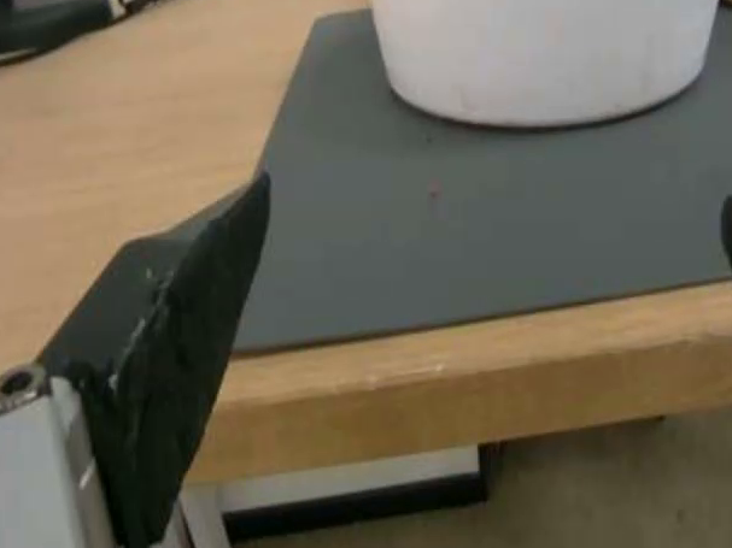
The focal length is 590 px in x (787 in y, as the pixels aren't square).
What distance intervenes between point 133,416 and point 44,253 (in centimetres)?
23.6

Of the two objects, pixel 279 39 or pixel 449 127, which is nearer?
pixel 449 127

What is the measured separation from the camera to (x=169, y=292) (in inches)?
3.77

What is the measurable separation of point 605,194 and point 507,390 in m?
0.098

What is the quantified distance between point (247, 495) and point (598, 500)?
66.4 centimetres

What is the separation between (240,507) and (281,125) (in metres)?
0.931

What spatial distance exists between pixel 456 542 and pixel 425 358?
98.9cm

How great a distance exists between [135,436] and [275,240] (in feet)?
0.567

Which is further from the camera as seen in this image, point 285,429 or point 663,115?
point 663,115

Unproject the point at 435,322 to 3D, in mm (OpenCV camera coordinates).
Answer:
(24, 12, 200)

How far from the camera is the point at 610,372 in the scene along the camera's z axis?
178mm

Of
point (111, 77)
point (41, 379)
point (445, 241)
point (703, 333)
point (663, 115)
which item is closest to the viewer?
point (41, 379)

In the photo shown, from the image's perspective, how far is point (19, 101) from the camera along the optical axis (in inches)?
18.99

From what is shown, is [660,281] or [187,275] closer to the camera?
[187,275]

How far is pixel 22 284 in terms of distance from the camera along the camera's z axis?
27.5 cm

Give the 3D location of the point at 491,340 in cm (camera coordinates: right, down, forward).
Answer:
(4.1, 1.6, 19.1)

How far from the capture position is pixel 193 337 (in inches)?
4.06

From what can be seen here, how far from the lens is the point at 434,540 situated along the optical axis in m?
1.116

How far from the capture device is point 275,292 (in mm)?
229

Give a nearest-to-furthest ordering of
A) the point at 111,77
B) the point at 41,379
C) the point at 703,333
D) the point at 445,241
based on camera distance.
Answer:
the point at 41,379 < the point at 703,333 < the point at 445,241 < the point at 111,77

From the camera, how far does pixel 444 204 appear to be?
0.258 metres

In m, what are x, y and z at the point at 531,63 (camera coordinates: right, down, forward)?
(0.080, -0.077, 0.273)

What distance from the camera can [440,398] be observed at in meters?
0.186
